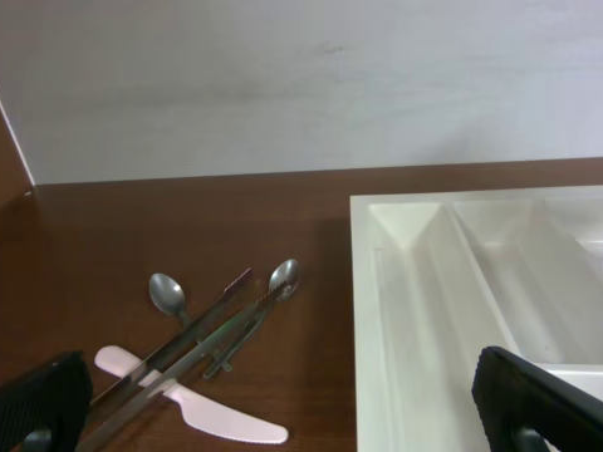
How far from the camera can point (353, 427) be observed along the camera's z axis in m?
0.258

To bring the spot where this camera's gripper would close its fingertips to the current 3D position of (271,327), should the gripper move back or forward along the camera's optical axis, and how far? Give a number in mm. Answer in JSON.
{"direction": "forward", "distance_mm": 246}

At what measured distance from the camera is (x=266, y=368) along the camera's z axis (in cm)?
30.4

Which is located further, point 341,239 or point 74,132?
point 74,132

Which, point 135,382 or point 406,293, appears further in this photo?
point 406,293

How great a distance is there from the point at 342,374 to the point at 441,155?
15.52 inches

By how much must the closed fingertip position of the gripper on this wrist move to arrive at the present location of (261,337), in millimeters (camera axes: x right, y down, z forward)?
(-28, 57, 237)

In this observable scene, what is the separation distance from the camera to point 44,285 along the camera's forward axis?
41.9 centimetres

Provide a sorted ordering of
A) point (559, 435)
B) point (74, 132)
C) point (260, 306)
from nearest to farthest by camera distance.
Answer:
1. point (559, 435)
2. point (260, 306)
3. point (74, 132)

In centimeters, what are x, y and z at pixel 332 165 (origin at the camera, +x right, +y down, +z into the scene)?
(4.5, -9.0, 60.5)

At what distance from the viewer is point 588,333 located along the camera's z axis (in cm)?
29.8

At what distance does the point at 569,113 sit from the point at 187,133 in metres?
0.523

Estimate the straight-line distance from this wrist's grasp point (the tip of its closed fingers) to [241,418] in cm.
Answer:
20.0

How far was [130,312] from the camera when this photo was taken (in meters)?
0.372

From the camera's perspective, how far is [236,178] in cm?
61.6

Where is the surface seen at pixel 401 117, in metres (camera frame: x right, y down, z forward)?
(0.136, -0.148, 0.563)

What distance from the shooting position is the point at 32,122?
0.616 metres

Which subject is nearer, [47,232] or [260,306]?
[260,306]

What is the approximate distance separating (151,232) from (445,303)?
0.346 metres

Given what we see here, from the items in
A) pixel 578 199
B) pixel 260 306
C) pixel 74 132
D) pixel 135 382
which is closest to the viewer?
pixel 135 382

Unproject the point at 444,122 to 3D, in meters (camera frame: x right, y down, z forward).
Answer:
(0.193, -0.141, 0.561)

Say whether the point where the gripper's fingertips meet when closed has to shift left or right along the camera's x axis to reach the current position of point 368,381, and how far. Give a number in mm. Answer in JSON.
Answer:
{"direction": "right", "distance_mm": 43}

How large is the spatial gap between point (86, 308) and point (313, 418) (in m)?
0.248

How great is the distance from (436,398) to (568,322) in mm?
131

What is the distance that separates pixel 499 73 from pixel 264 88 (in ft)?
1.000

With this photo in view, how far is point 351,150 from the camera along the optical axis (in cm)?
59.1

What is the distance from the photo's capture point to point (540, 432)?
74mm
